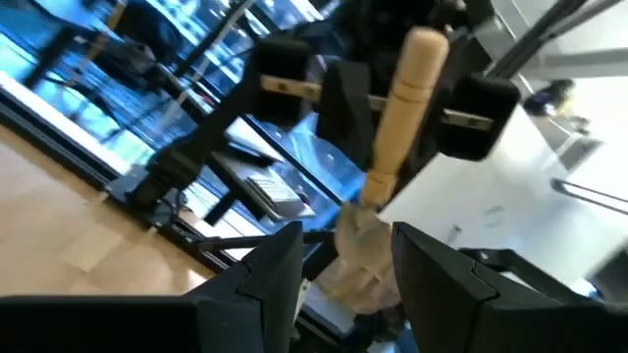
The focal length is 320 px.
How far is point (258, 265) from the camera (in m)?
0.071
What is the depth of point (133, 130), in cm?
284.5
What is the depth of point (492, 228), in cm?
303.8
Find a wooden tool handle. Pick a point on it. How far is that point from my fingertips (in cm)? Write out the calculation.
Where the fingertips would meet: pixel (346, 235), depth ≈ 11.0 cm
Wooden tool handle: pixel (426, 45), depth ≈ 13.3 cm
Forward = object depth - fingertip depth = 13.3 - 11.0 = 2.3 cm
Right of the fingertips ≈ 3.6 cm
Down from the fingertips ≈ -7.6 cm
Total distance = √(forward² + right² + down²) = √(2.3² + 3.6² + (-7.6)²) = 8.7 cm
